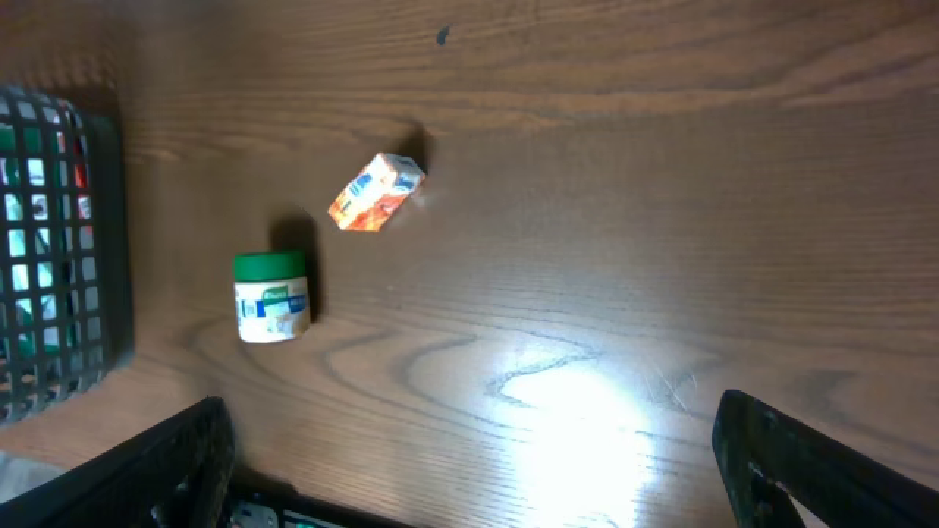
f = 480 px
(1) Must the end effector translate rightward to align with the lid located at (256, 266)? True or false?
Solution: False
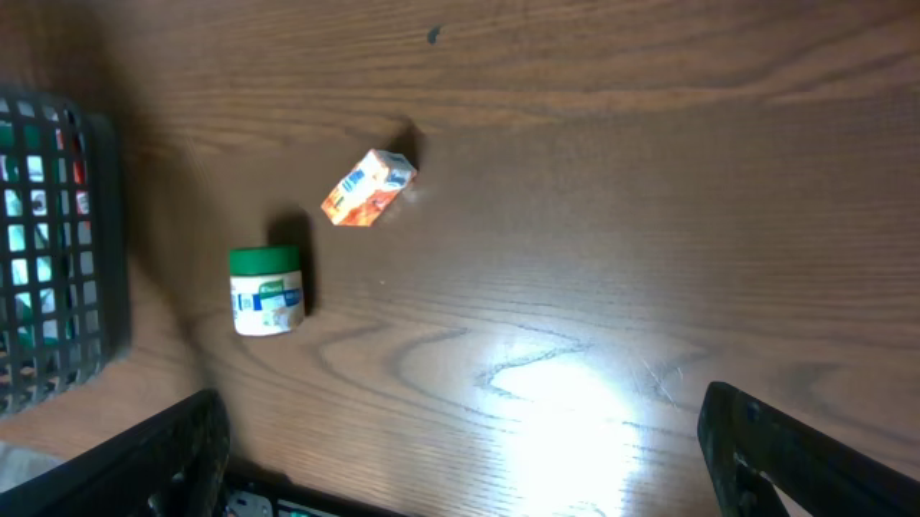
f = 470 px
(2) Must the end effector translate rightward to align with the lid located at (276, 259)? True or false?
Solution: False
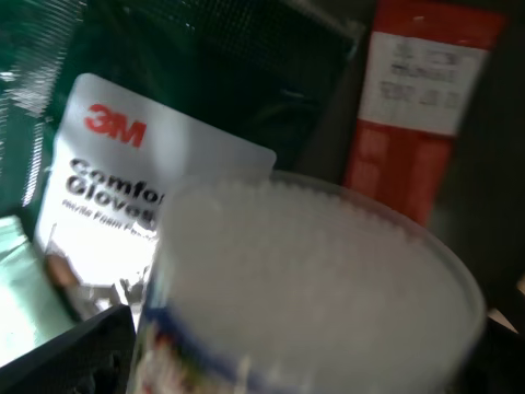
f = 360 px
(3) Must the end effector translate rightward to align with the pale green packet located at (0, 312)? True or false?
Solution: False
